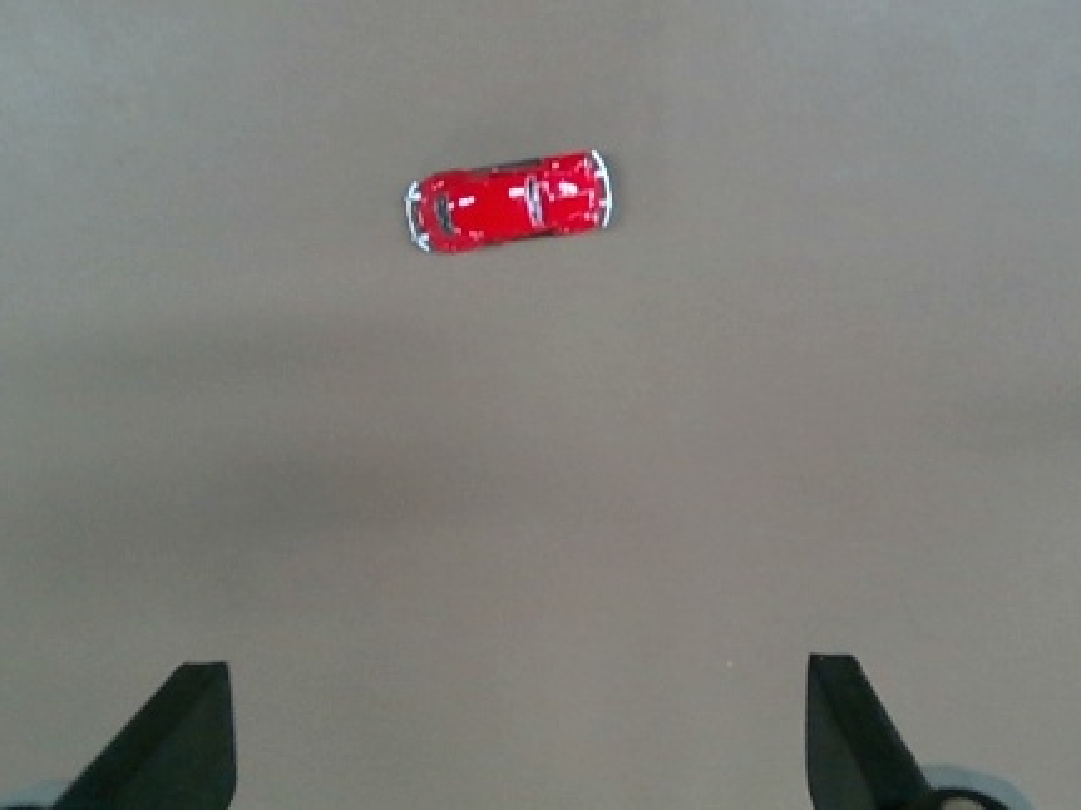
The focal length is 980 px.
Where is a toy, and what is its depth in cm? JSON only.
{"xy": [507, 201], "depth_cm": 54.3}
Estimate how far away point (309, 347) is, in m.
0.586
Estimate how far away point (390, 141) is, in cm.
56.2
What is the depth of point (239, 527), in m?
0.608
